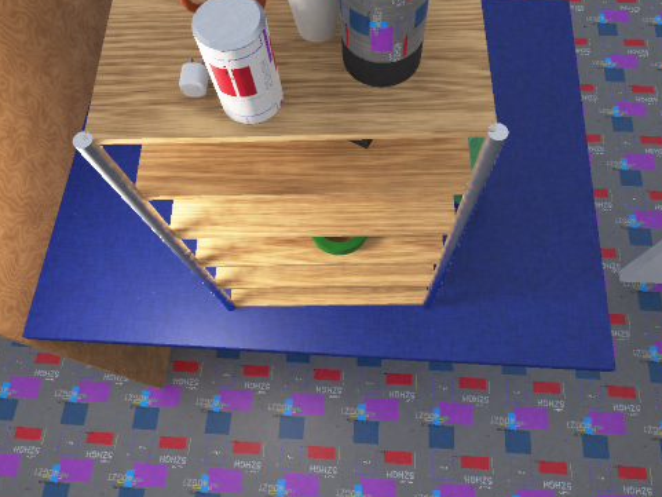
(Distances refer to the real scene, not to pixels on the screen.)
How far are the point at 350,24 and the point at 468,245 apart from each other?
82.8 centimetres

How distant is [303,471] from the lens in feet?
6.54

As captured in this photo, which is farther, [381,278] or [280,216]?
[381,278]

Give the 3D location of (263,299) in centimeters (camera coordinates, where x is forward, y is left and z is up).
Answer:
(123.6, 15.1, -11.4)

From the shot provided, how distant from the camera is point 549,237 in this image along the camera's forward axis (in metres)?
1.26

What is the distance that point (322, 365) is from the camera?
6.949 feet

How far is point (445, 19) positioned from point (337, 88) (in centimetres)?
15.5

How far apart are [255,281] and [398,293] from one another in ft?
1.07

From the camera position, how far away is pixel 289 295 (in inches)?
48.67

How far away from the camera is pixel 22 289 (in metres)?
1.24

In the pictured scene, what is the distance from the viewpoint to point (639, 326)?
2.10 meters

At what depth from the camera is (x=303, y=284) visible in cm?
109.8

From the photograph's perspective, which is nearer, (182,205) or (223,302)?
(182,205)

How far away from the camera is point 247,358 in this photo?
2.14 m

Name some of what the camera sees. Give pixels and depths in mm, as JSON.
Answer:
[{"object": "cup", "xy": [311, 0], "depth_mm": 547}, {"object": "plug", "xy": [194, 79], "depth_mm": 573}, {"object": "can", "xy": [238, 57], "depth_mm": 479}]

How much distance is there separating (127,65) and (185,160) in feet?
0.49

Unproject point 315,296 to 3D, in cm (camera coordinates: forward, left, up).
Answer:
(123.2, 3.4, -10.8)
